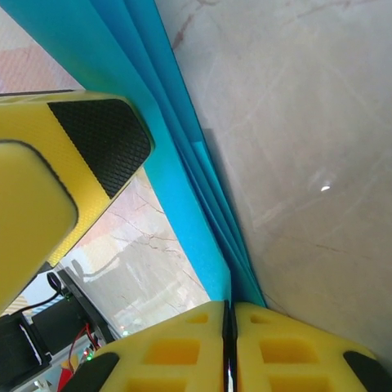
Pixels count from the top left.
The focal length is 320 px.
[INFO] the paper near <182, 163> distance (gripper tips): 47 millimeters
